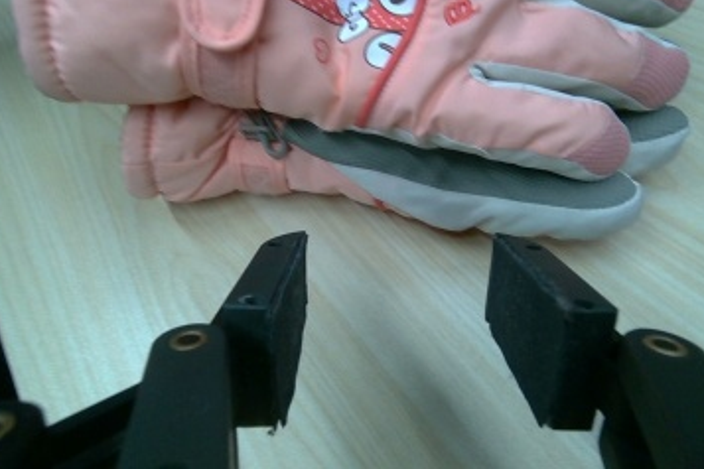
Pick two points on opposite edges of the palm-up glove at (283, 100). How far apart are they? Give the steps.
Physical span ~ 20.3 cm
Opposite edges: (43, 86), (684, 125)
Span in the image = sqrt((684 - 43)**2 + (125 - 86)**2) = 642 px
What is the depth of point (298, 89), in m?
0.13
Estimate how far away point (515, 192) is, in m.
0.14
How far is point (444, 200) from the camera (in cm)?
14.4
